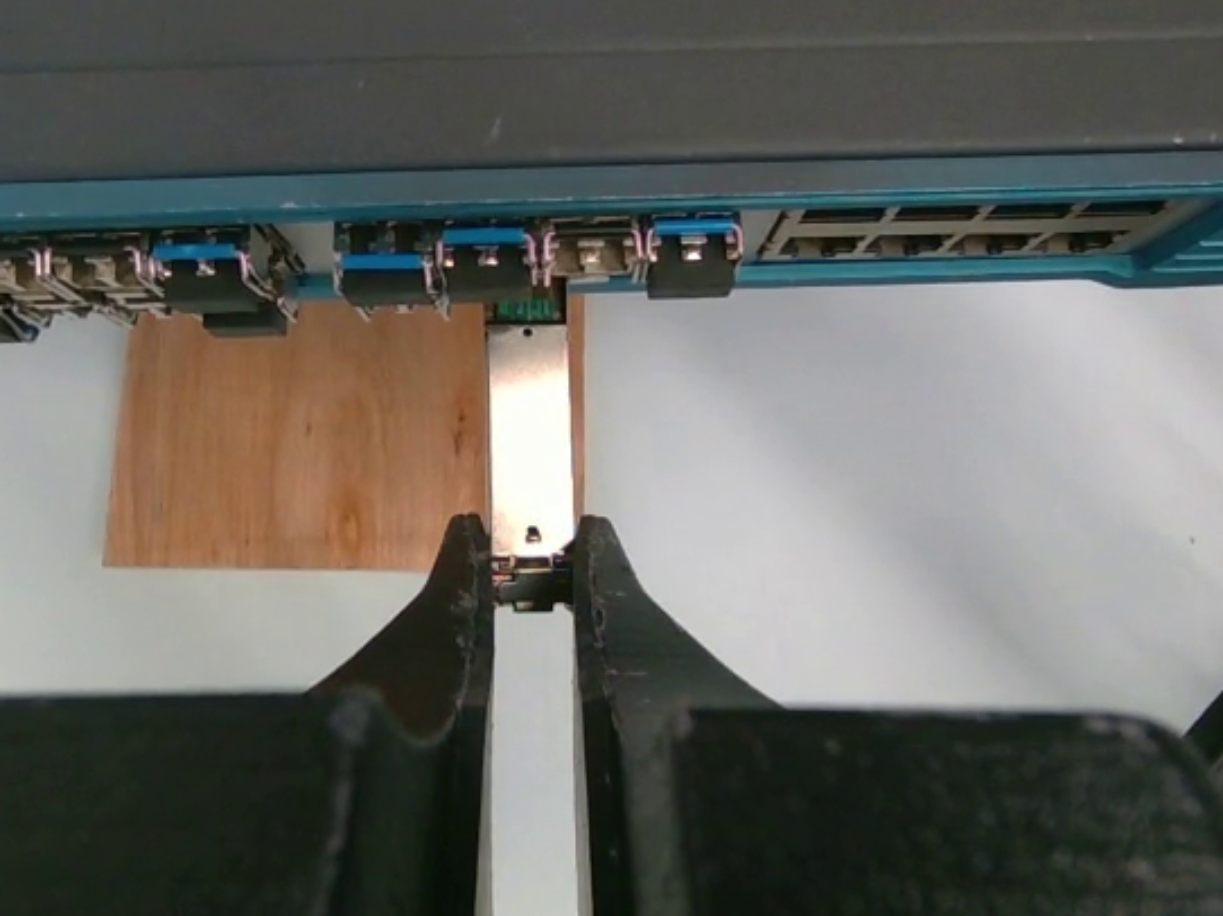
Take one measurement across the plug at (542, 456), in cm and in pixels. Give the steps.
Actual size: about 1.3 cm
Edges: (490, 458), (571, 456)
Size in the image = sqrt((571 - 490)^2 + (458 - 456)^2) = 81 px
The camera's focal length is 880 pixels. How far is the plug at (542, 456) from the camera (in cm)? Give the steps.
Depth = focal length * actual size / size in the image = 880 * 1.3 / 81 = 14.1 cm
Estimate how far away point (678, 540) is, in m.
0.418
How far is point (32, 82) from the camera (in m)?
0.117
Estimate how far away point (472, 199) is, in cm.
11.5
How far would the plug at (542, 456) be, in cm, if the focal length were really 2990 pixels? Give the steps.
Depth = focal length * actual size / size in the image = 2990 * 1.3 / 81 = 48.0 cm
